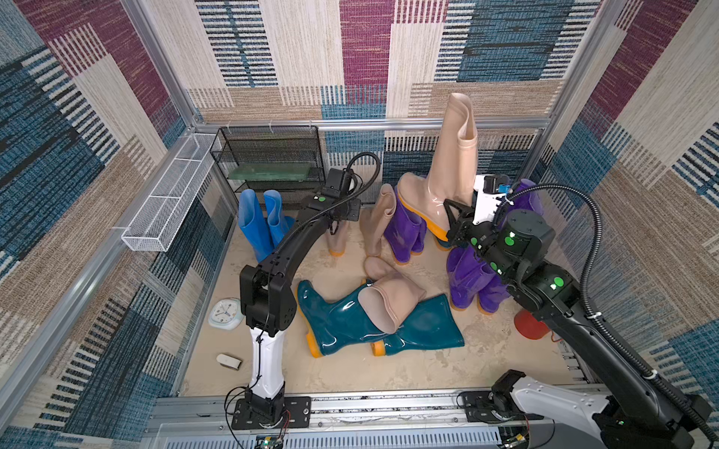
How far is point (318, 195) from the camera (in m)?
0.663
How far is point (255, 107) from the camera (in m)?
0.921
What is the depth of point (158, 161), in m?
0.800
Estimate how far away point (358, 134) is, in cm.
101.5
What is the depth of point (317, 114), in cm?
94.8
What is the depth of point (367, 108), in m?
0.936
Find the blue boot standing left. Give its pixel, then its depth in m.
(251, 220), 0.826 m
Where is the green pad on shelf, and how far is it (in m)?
(242, 171), 0.997 m
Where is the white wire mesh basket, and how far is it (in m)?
(154, 225), 0.719 m
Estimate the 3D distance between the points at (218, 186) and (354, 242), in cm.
58.4
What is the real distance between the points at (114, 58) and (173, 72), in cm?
18.3
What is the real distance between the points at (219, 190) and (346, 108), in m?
0.606
